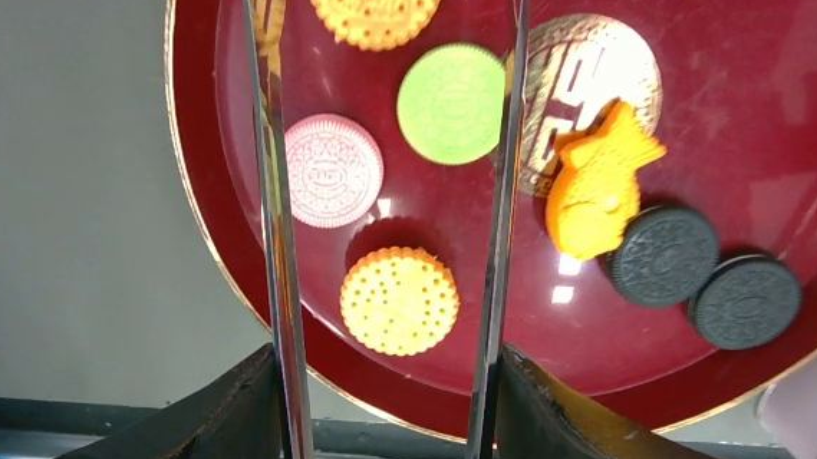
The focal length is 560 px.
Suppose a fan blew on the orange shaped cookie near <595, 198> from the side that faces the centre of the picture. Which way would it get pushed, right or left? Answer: right
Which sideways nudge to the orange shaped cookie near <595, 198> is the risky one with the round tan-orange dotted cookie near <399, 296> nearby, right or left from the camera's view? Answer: left
